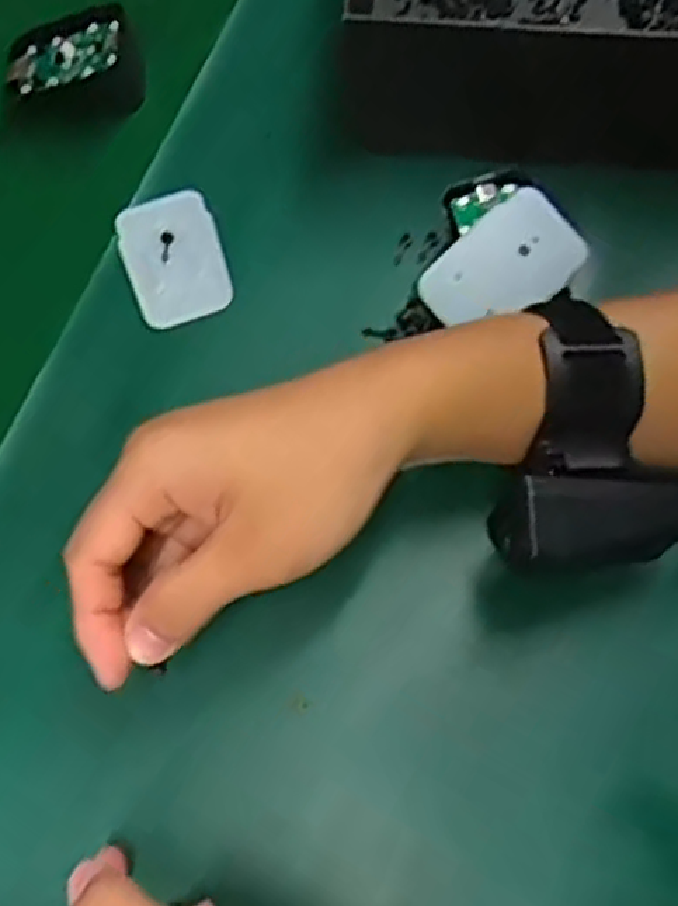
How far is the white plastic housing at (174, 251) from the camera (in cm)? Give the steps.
Edge pixels: (154, 198), (194, 322)
True size ≈ 6.1 cm
Size in the image = √((194 - 154)² + (322 - 198)²) = 130 px
Focal length ≈ 970 px
Distance = focal length · true size / size in the image = 970 · 6.1 / 130 = 45.5 cm
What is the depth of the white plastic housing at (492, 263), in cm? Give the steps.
Edge pixels: (427, 268), (583, 267)
True size ≈ 6.7 cm
Size in the image = √((583 - 427)² + (268 - 267)²) = 156 px
Distance = focal length · true size / size in the image = 970 · 6.7 / 156 = 41.7 cm
